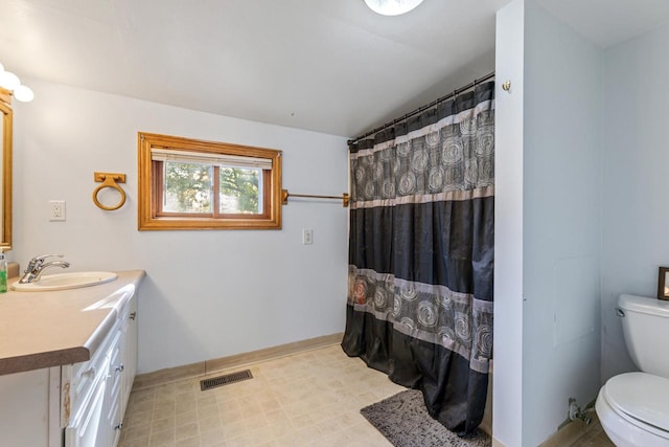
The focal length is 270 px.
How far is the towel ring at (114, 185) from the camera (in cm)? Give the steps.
Endpoints: (109, 172), (109, 211)
True size ≈ 25.6 cm
Size in pixels = 211 - 172 = 39 px
Depth = focal length × true size / size in pixels = 270 × 25.6 / 39 = 177.2 cm
